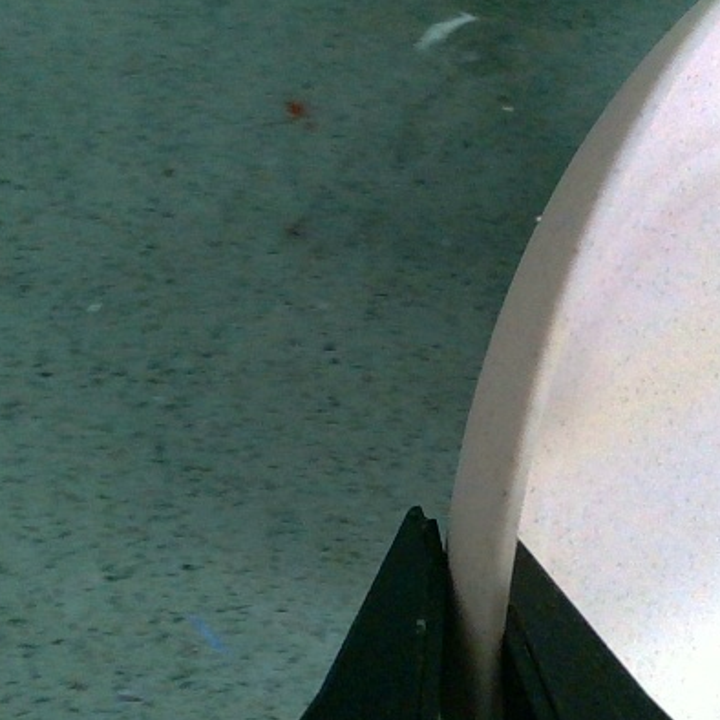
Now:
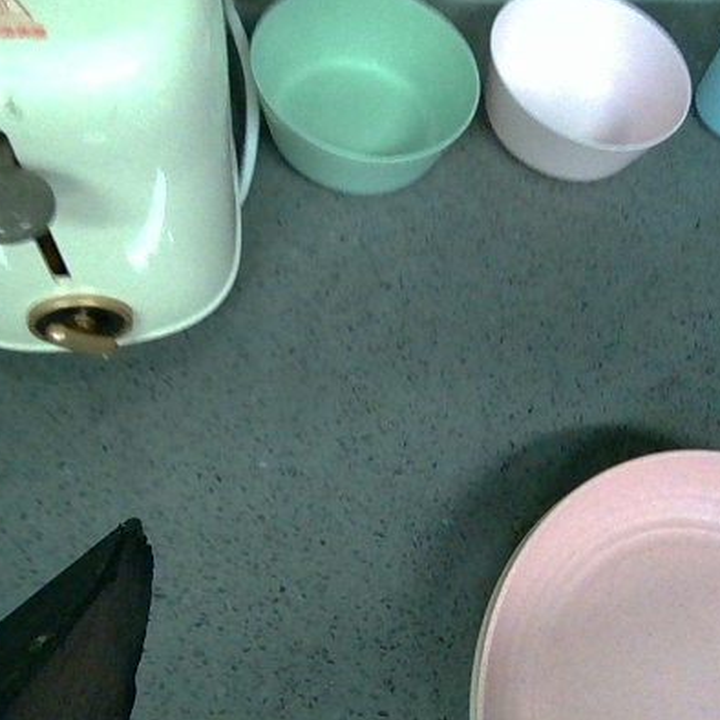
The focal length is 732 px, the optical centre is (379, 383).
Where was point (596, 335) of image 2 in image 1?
out of view
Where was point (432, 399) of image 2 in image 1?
out of view
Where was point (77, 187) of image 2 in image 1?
out of view
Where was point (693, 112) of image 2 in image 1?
out of view
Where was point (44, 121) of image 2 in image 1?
out of view
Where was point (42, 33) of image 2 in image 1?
out of view
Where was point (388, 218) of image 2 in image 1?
out of view
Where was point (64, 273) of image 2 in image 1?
out of view
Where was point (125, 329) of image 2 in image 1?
out of view
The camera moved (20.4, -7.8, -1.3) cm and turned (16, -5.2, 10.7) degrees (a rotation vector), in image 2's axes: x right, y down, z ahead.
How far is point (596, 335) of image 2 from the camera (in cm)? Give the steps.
Same point in image 1: out of view, so can't triangulate
Estimated depth ~ 39.7 cm
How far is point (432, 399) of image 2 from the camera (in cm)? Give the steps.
Same point in image 1: out of view, so can't triangulate
Estimated depth ~ 36.3 cm
